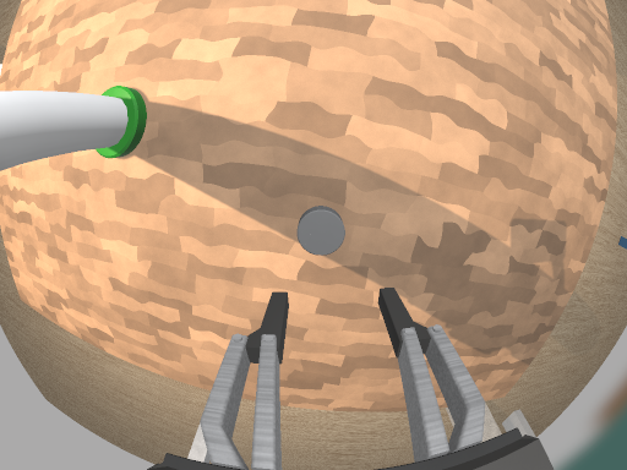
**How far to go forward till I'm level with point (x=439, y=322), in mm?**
About 124 millimetres.

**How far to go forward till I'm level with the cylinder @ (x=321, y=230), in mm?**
About 115 millimetres.

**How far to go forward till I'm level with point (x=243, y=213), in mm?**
About 137 millimetres.

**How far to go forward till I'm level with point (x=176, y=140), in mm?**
About 143 millimetres.

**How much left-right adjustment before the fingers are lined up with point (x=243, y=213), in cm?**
Left by 8.9 centimetres.

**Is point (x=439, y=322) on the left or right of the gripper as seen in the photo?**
Right.

